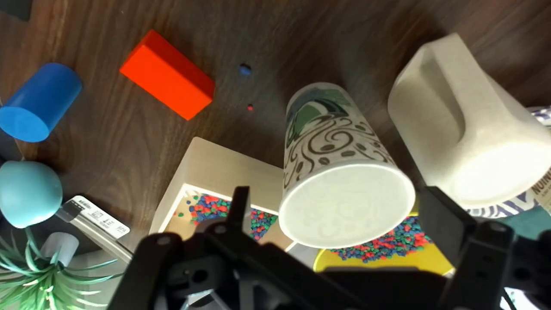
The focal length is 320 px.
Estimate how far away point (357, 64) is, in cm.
25.8
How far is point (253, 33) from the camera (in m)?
0.235
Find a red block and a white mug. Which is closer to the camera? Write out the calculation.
Red block: pixel (168, 75), depth ≈ 22.0 cm
White mug: pixel (469, 125), depth ≈ 19.3 cm
Depths: 19.3 < 22.0
Answer: white mug
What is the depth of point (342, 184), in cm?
18.3
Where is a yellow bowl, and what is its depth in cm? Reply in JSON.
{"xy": [387, 258], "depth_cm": 42.4}
